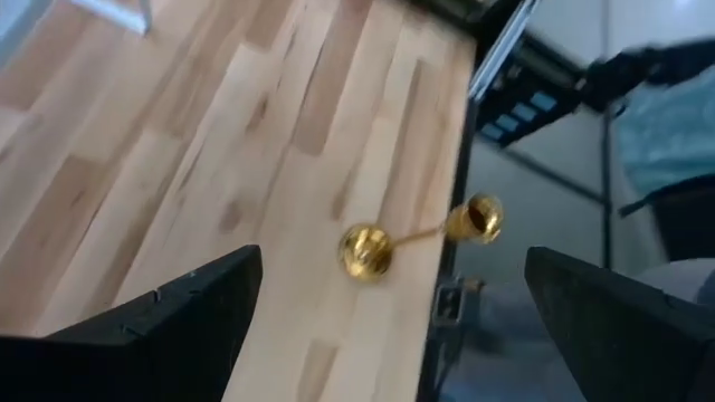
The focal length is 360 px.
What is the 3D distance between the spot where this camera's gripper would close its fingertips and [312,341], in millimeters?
298

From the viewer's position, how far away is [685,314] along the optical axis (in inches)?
2.52

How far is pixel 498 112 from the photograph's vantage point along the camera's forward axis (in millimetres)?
717

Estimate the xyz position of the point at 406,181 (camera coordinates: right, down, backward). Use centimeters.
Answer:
(6.0, -3.0, -47.0)

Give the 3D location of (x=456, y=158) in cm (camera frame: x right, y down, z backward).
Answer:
(13.7, -6.6, -51.4)

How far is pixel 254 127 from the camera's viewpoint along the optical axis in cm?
40.6

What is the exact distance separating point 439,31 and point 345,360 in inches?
19.37

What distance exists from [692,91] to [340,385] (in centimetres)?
312.1

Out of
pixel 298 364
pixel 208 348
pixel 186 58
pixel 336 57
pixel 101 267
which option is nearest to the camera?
pixel 208 348

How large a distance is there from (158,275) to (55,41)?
249mm

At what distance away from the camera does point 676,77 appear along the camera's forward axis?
57.7cm

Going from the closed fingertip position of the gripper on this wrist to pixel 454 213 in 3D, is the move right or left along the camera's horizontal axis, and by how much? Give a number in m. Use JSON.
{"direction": "right", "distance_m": 0.058}

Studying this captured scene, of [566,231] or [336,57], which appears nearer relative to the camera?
[336,57]

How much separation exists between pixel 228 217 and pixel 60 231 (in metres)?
0.140

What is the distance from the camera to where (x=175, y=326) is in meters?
0.068

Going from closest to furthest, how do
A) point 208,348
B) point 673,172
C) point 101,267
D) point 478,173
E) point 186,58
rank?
point 208,348 → point 101,267 → point 186,58 → point 478,173 → point 673,172

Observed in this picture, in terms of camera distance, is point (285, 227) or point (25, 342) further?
point (285, 227)

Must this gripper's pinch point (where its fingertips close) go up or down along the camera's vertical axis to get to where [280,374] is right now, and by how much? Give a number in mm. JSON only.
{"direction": "down", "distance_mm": 149}

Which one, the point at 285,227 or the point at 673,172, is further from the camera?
the point at 673,172

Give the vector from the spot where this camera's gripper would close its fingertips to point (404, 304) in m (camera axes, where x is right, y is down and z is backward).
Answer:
(0.043, 0.099, -0.317)

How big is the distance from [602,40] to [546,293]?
10.424ft

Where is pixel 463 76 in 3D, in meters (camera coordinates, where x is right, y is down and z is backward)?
(0.160, -0.199, -0.560)

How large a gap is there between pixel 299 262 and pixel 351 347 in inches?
4.21

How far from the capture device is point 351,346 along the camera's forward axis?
389 millimetres

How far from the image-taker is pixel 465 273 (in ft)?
5.006

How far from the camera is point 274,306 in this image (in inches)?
14.50

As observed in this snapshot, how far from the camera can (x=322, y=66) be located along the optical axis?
1.519 feet
